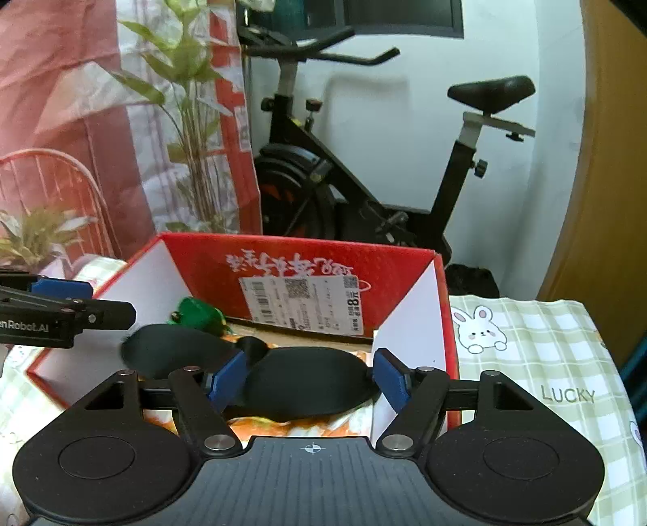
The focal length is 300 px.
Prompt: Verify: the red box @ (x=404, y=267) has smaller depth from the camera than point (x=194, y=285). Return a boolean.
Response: True

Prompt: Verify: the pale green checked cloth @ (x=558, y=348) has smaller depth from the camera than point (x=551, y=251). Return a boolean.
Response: True

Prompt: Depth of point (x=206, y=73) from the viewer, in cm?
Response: Approx. 64.3 centimetres

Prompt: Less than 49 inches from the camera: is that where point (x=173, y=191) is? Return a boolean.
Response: True

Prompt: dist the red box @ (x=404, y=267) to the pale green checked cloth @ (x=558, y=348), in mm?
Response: Approx. 264 millimetres

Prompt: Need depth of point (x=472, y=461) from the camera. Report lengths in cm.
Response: Approx. 4.4 centimetres

